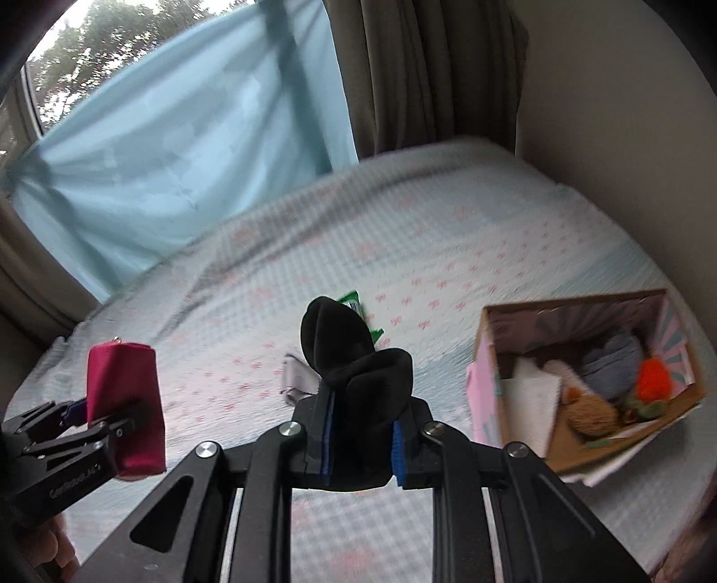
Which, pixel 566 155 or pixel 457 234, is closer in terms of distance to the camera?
pixel 457 234

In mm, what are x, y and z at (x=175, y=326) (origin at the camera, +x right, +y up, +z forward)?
(-374, -40, 473)

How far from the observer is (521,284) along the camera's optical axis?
14.62 inches

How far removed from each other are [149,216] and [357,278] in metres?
0.798

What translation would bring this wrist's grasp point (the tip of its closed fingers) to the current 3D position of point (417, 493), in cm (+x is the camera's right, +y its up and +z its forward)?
(6.5, -16.9, 12.0)

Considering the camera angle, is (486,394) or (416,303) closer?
(486,394)

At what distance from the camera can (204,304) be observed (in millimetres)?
490

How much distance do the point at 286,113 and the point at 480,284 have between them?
75.0 centimetres

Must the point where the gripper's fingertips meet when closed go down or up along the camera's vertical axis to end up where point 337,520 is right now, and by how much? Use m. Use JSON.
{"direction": "down", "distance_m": 0.206}

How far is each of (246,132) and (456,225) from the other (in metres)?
0.682

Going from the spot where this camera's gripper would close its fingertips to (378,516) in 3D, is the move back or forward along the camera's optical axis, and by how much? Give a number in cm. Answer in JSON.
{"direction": "forward", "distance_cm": 11.1}

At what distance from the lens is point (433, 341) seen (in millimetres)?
358

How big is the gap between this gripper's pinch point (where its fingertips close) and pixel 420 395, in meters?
0.218

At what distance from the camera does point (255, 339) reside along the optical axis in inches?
16.38

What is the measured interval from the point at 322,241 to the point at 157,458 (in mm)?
463

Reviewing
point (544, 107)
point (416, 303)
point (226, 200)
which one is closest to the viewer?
point (416, 303)

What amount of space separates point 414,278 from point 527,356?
8.19 inches

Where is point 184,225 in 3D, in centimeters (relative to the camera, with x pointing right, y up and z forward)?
(-60.4, 28.6, 79.1)

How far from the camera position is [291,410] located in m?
0.338

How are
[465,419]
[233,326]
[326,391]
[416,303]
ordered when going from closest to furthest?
[326,391] < [465,419] < [416,303] < [233,326]

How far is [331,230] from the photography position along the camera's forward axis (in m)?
0.533

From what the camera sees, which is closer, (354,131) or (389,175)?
(389,175)

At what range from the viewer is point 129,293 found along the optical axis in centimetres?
58.4

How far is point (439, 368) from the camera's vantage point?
0.336 meters

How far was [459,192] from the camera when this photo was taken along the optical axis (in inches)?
20.95

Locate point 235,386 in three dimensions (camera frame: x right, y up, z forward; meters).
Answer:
(-0.185, -0.119, 0.373)

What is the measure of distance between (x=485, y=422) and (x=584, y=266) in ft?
1.148
